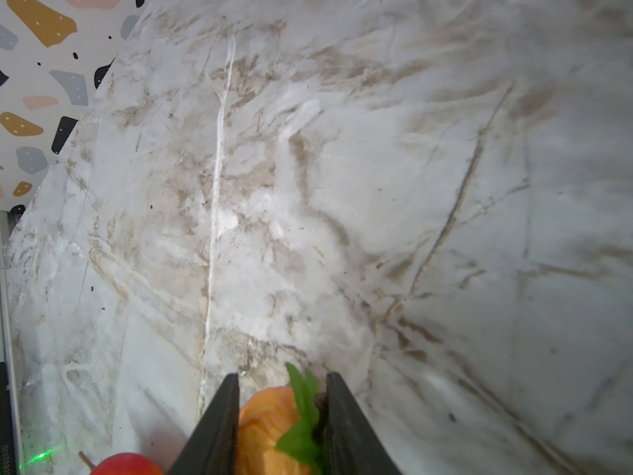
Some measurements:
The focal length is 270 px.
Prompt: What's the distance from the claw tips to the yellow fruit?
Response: 0.009 m.

